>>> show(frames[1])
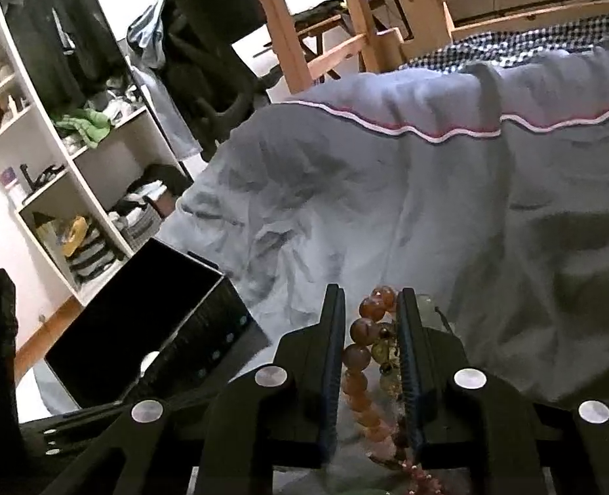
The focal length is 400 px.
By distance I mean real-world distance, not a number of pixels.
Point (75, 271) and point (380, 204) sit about 223.2 centimeters from each other.
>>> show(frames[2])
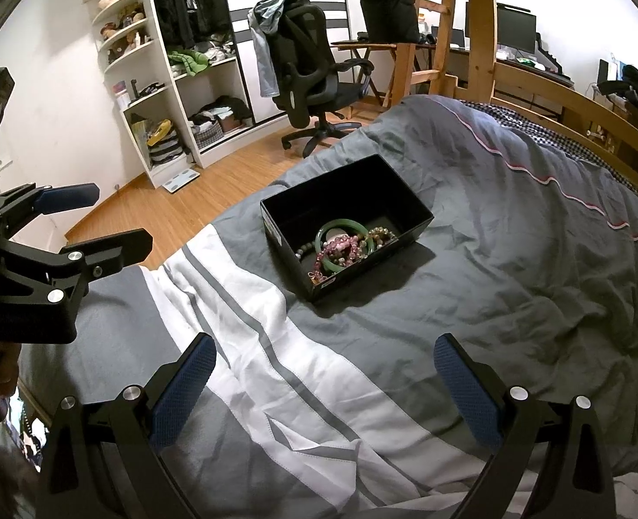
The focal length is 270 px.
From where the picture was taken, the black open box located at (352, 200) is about 36.1 centimeters away.
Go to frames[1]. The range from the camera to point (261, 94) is 149.9 centimeters.
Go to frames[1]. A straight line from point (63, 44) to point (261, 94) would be 134.3 centimeters long.
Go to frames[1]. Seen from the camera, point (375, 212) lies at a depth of 38.9 centimeters.
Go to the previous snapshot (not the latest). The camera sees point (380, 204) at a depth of 39.3 centimeters.
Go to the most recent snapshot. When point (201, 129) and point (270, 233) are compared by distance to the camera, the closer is point (270, 233).
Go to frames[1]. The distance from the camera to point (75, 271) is 210.1 centimeters.
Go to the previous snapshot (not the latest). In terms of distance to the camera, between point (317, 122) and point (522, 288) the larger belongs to point (317, 122).
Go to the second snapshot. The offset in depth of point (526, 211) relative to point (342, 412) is 13.7 centimeters.
